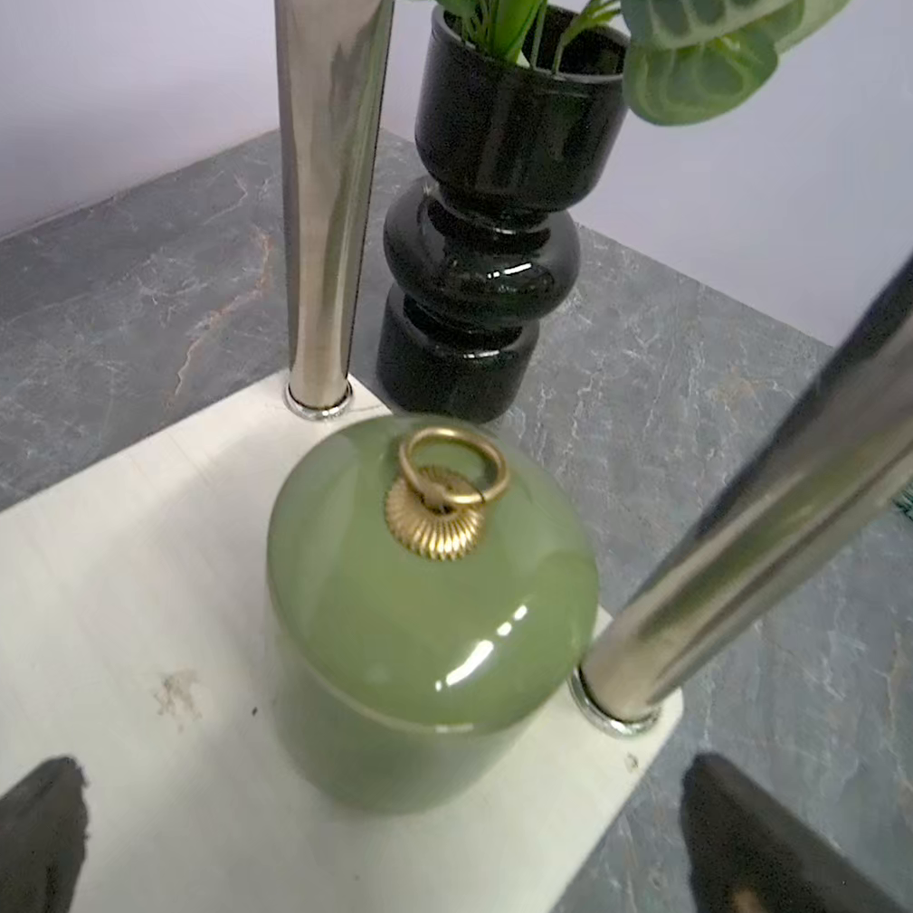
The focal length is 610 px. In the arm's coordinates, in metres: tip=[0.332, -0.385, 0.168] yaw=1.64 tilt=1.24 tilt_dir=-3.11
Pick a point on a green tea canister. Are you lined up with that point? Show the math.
Green tea canister: pixel (424, 624)
Going straight down, the gripper lands at: (335, 900)
Error right in the image: about 0.011 m
Error up in the image: about 0.029 m
Image right, in the arm's axes = (cos(yaw), sin(yaw)) = (cos(1.64), sin(1.64)) = (-0.069, 0.998)
Image up, in the arm's axes = (-sin(yaw), cos(yaw)) = (-0.998, -0.069)
Move = error right * image right + error up * image up = 0.011 * (-0.069, 0.998) + 0.029 * (-0.998, -0.069) = (-0.030, 0.009) m
Target = tip + move = (0.332, -0.385) + (-0.030, 0.009) = (0.302, -0.376) m
Distance to move = sqrt((-0.030)^2 + 0.009^2) = 0.031 m
Lined up (within 0.02 m)? 0.031 >= 0.02, so no
